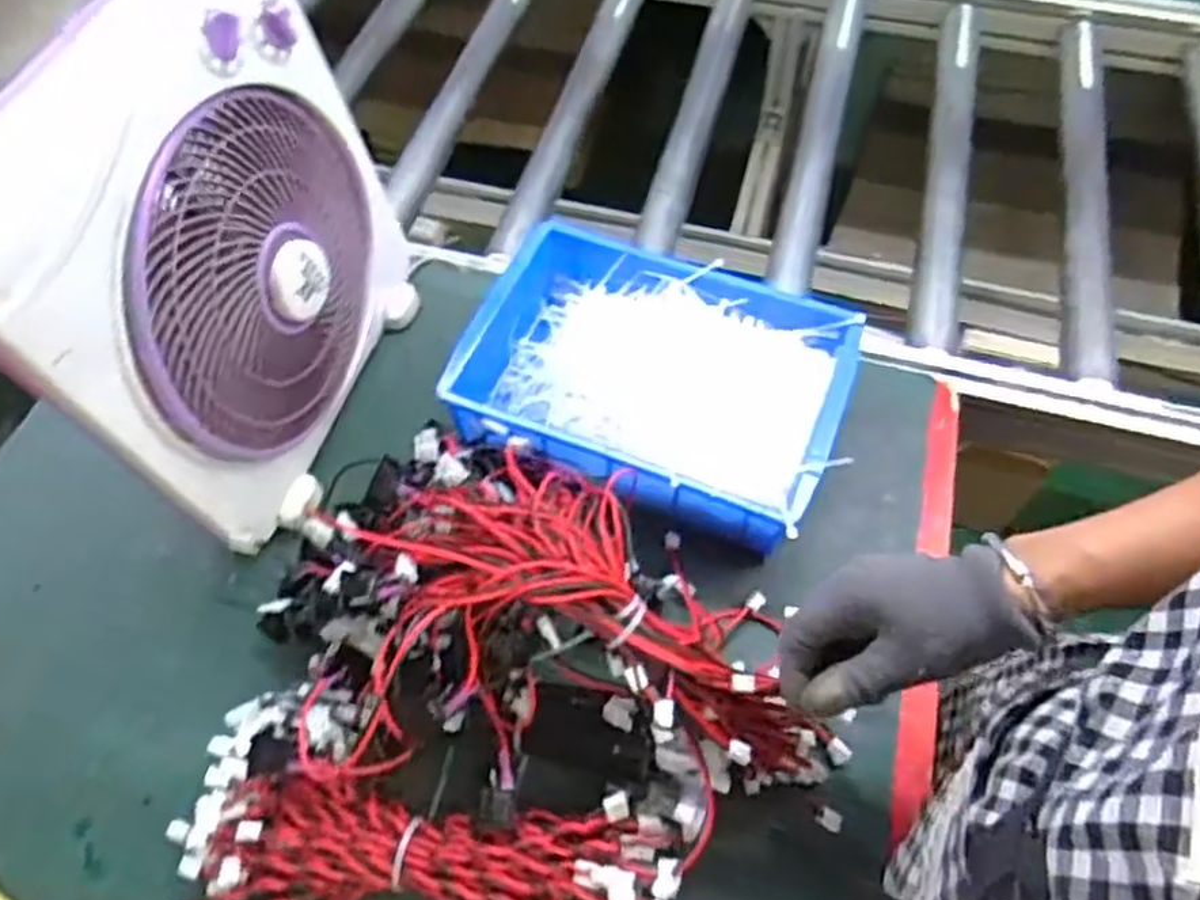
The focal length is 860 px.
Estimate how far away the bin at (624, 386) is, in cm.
71.7
